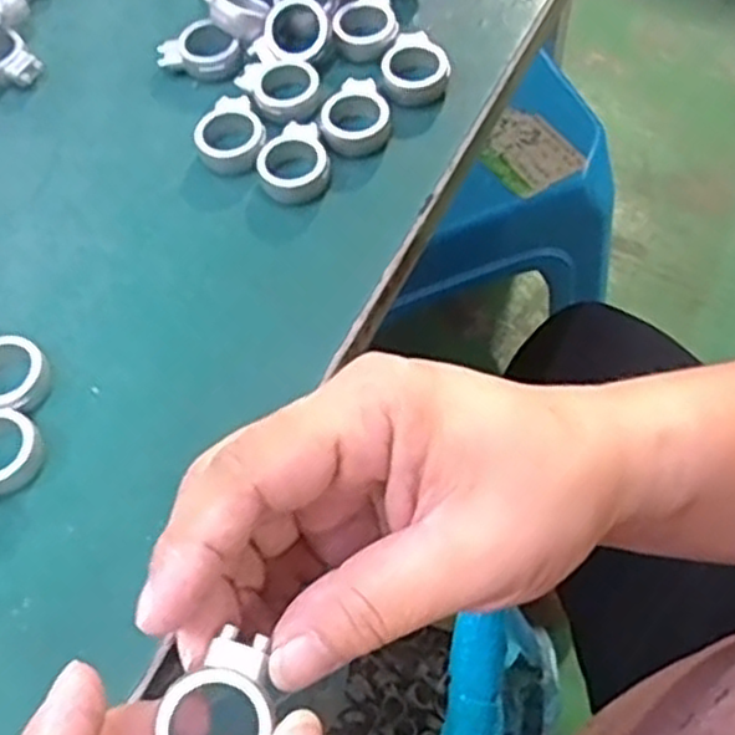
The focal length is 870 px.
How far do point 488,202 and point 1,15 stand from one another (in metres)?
0.369

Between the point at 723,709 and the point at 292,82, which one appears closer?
the point at 723,709

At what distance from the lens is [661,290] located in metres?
1.150

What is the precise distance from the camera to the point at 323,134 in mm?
327

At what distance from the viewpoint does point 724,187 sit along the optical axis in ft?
3.959

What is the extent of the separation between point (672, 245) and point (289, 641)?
42.65 inches

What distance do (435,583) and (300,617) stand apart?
0.032 metres

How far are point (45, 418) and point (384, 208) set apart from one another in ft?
0.454

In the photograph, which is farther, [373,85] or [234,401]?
[373,85]

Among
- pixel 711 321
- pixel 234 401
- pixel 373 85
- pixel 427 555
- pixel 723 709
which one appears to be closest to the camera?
pixel 427 555

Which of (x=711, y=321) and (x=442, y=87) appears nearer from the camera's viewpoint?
(x=442, y=87)

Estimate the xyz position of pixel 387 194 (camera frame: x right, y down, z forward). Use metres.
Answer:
(0.007, -0.064, 0.324)

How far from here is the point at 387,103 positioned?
335 millimetres

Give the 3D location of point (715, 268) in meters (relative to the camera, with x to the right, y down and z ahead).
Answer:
(0.462, -0.132, 1.155)

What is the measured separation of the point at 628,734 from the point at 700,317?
917 mm

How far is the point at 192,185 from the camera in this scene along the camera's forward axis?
328 millimetres

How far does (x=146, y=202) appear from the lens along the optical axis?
0.326 m

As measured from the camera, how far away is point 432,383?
0.205 meters

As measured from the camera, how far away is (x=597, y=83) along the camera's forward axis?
1313 millimetres

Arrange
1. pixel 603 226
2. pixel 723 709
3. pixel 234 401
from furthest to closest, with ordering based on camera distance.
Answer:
pixel 603 226
pixel 234 401
pixel 723 709

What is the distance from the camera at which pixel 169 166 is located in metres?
0.333

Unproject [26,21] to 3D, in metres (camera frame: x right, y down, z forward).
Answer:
(-0.145, -0.147, 0.375)

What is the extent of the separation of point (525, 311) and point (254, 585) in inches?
36.89
